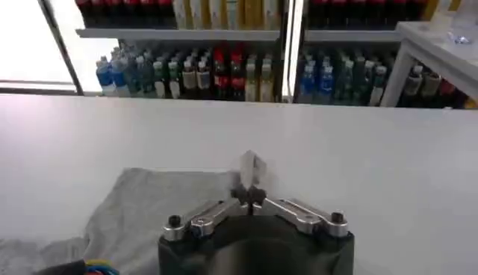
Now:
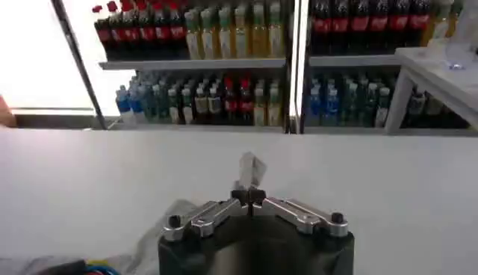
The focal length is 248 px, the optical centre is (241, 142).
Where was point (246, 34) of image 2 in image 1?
[238, 2]
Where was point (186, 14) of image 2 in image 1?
out of view
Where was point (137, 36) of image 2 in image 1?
[118, 1]
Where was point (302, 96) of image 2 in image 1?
[296, 73]
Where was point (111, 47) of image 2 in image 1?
[89, 12]
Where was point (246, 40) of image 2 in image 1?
[238, 9]
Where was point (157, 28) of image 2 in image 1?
out of view
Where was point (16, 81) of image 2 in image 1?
out of view
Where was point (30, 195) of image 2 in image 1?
out of view
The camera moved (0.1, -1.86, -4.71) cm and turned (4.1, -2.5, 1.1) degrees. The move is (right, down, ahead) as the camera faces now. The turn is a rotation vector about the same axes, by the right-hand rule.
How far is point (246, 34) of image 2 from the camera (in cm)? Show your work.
Match in image 1: (238, 2)
Lens distortion: small
Corrected for the turn = (238, 2) rotated by (-4.1, 2.5, -1.1) degrees = (246, 24)
Parallax in y = 24 - 34 = -10 px
Pixels from centre = 24 - 142 = -118 px
Depth = (focal length * move down - pixels from centre * move ahead) / parallax = (248 * (-1.86) - (-118) * (-4.71)) / (-10) = (-461.28 - 555.78) / (-10) = -1017.06 / (-10) = 101.7 cm
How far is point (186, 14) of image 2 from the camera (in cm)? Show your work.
Match in image 1: out of view, so can't triangulate
Depth ~ 104.6 cm
